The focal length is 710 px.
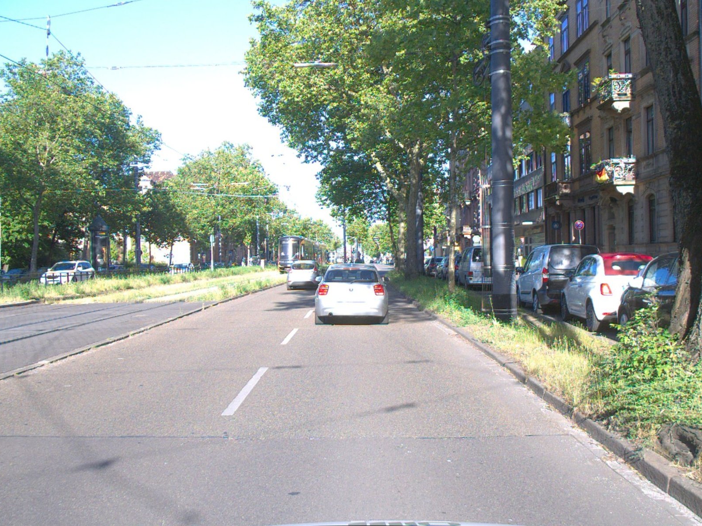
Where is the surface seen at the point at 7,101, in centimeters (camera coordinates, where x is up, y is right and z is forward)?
(1108, -2464, 5141)

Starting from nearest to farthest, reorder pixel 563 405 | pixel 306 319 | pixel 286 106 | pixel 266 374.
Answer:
pixel 563 405
pixel 266 374
pixel 306 319
pixel 286 106

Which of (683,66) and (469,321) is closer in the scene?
(683,66)

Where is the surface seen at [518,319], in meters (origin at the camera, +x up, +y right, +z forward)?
(-1.20, 3.72, 15.66)

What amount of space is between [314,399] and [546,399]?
8.48ft

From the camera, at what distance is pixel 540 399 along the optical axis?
25.9 ft

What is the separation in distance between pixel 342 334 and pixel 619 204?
24377 millimetres

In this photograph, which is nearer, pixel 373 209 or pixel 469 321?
pixel 469 321

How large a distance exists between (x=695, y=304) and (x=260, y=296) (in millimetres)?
23861

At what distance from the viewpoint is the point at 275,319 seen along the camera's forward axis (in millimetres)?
18342

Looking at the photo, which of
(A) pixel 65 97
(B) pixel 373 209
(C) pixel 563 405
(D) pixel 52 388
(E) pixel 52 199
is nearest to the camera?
(C) pixel 563 405

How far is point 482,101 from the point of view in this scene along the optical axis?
64.6ft

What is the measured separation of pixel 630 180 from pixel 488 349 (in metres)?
22.9

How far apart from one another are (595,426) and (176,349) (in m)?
8.03

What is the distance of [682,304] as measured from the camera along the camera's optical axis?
635 cm

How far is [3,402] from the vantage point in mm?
7946

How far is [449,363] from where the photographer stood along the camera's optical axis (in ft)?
34.8

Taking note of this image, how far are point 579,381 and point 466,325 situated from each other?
785 cm

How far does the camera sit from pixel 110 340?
13687mm

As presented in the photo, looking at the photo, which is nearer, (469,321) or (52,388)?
(52,388)

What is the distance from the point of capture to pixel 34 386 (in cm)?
898

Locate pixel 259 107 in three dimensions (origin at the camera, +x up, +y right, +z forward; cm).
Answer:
(720, -444, 3441)

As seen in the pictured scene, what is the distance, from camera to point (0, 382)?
9344 mm
